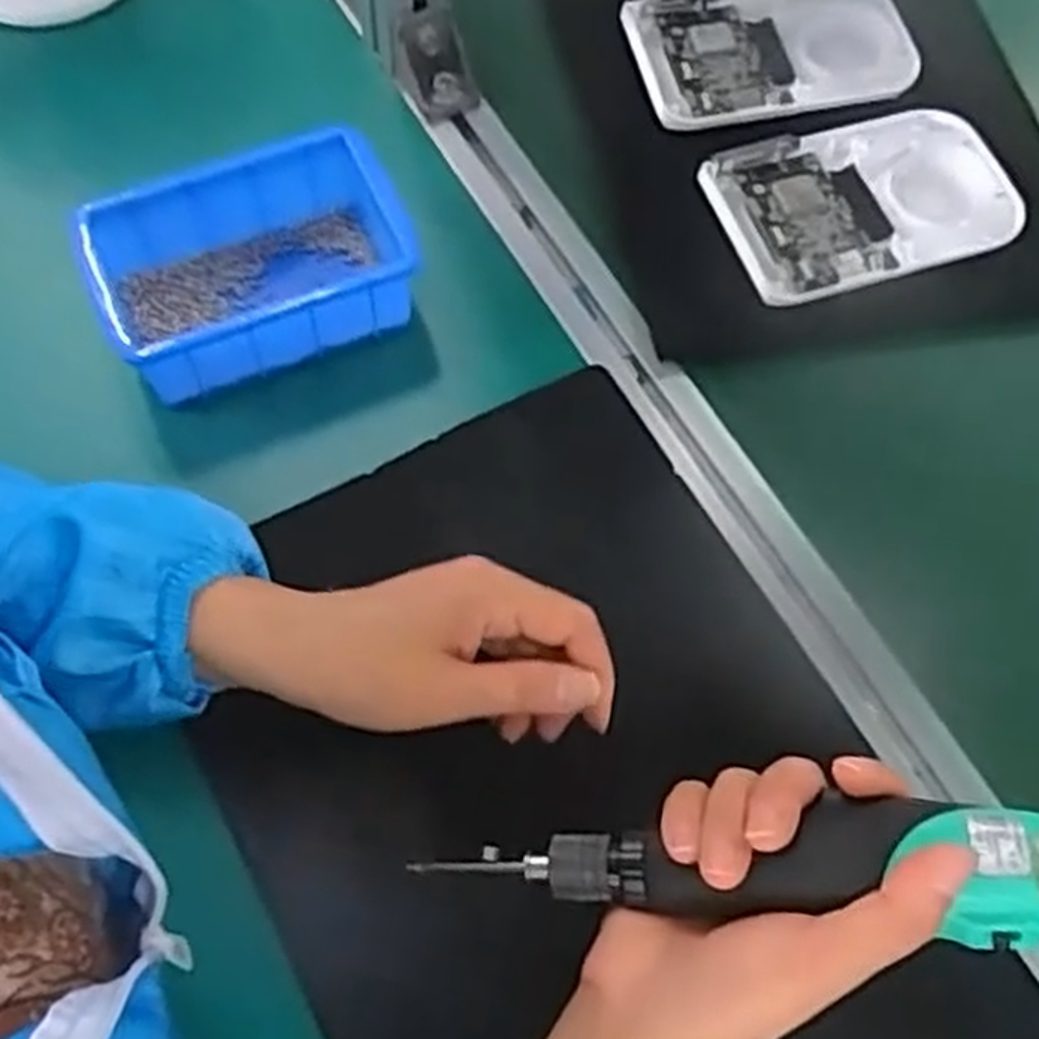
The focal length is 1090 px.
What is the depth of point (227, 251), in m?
0.51
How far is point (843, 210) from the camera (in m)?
0.57
